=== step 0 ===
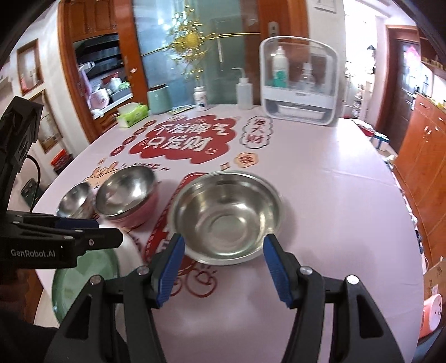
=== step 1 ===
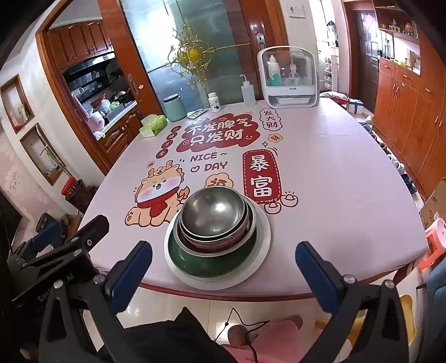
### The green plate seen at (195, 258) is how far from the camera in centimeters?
26.7 cm, roughly.

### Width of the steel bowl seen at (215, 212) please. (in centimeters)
Looks like 11.4 cm.

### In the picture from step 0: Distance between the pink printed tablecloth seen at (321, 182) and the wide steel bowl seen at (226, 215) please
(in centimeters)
~20.2 cm

